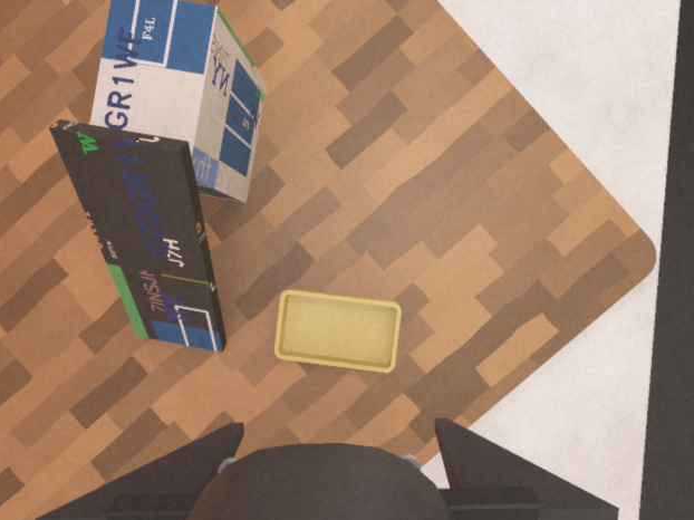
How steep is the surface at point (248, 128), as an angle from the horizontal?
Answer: 90 deg
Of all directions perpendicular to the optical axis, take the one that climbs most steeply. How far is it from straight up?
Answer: 85 deg
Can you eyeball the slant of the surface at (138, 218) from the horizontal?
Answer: 42 deg
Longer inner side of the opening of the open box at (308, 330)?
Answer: 7 cm
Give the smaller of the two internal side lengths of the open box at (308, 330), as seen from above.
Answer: 4 cm
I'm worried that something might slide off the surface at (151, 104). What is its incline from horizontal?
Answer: 0 deg
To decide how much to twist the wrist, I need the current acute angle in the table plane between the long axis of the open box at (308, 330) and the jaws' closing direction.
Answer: 8 deg
